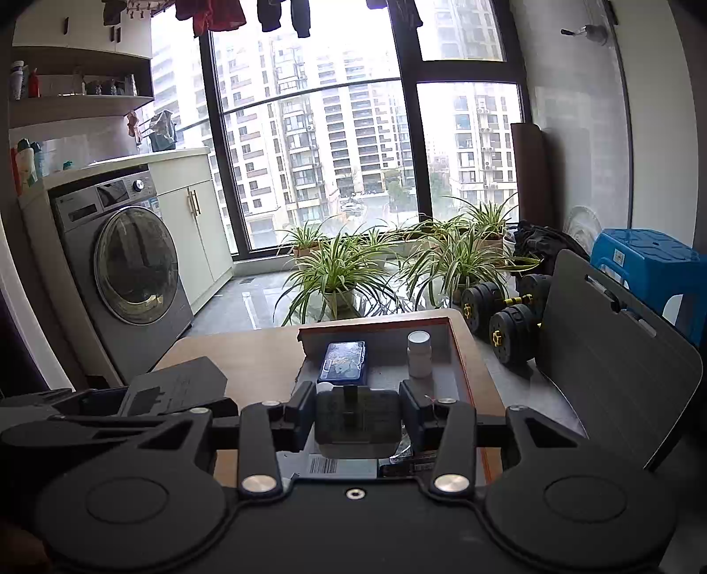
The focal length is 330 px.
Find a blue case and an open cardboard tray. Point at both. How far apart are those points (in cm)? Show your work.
Blue case: pixel (343, 362), depth ≈ 43.1 cm
Open cardboard tray: pixel (457, 359), depth ≈ 39.7 cm
Difference across the image ≈ 14.4 cm
Depth difference = 43.1 - 39.7 = 3.4 cm
Straight-line distance = √(difference across the image² + depth difference²) = √(14.4² + 3.4²) = 14.8 cm
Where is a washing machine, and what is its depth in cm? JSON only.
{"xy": [128, 269], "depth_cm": 107.3}
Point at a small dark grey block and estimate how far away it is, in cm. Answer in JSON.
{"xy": [356, 420], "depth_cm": 12.0}
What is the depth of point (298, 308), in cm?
139.3
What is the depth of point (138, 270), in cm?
113.0
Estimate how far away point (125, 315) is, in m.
1.03
